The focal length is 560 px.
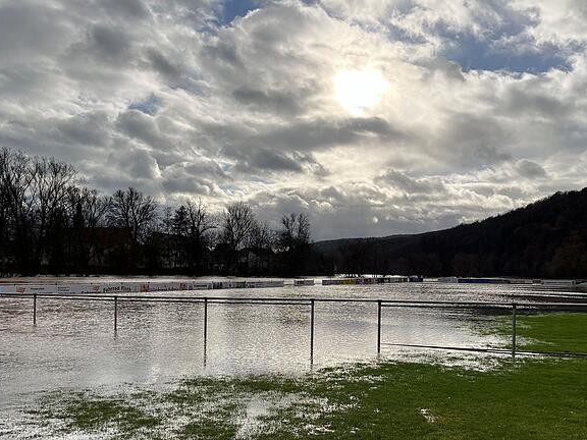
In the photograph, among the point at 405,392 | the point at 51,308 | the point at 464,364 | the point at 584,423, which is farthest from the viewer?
the point at 51,308

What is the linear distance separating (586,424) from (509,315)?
23.7 metres

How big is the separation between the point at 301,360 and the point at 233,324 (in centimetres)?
903

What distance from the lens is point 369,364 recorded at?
466 inches

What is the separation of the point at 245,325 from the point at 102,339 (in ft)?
19.5

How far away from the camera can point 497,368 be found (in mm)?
10963

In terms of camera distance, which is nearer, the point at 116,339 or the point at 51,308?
the point at 116,339

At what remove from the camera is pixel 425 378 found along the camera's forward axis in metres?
9.93

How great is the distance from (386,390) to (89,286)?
37.6 meters

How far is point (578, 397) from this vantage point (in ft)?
27.0

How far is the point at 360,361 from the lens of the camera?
12.3 metres

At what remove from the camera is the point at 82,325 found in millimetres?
20586

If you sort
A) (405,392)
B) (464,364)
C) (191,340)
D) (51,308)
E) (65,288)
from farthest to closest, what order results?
1. (65,288)
2. (51,308)
3. (191,340)
4. (464,364)
5. (405,392)

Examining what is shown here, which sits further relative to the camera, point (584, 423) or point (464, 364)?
point (464, 364)

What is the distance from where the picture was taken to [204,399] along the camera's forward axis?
8.54 meters

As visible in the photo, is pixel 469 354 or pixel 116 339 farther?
pixel 116 339

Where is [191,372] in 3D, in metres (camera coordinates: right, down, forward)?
(-1.98, 2.95, 10.98)

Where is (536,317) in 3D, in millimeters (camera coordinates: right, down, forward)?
(12370, 4962, 28165)

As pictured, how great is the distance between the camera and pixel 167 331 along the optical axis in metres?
18.7

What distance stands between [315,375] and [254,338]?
652cm

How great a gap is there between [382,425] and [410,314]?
68.4 feet

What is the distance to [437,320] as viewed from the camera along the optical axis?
2417 cm

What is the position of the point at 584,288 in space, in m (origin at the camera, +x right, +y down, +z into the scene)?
(40.13, 9.51, 76.07)
